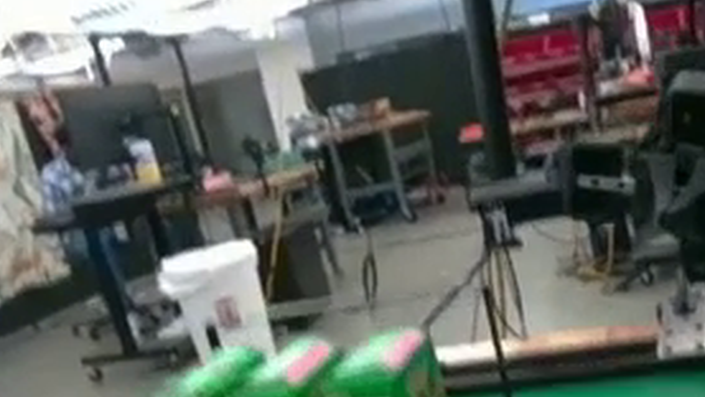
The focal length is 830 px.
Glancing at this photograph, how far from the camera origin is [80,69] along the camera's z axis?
5810mm

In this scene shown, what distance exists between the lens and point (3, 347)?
19.736 feet

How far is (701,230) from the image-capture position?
547 millimetres

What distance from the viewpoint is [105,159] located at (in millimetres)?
4515

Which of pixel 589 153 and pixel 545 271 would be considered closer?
pixel 589 153

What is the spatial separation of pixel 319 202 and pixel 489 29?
13.251 feet

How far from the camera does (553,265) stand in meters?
4.746

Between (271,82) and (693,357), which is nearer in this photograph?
(693,357)

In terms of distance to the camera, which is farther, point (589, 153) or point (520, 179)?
point (520, 179)

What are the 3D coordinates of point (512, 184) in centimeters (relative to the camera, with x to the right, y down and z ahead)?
(25.0, -2.3, 127.3)

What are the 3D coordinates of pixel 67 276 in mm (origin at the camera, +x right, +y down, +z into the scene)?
(-2003, 590, 6526)

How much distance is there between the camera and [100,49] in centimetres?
570.4

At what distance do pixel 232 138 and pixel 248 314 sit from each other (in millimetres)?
1784

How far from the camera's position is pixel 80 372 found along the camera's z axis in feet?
16.265

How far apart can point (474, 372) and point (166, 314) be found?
4093 millimetres

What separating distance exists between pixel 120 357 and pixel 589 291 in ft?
8.509

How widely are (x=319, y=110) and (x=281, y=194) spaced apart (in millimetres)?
877

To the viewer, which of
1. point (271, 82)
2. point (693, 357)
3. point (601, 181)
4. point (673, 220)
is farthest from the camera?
point (271, 82)

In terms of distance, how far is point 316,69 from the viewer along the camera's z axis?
5.764 meters

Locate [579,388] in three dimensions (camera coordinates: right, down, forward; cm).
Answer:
(21.6, 18.1, 75.7)

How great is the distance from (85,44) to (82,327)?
1.838m

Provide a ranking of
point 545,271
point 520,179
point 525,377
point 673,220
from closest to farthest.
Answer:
1. point 673,220
2. point 525,377
3. point 520,179
4. point 545,271

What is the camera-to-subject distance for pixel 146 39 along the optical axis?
5.776 m
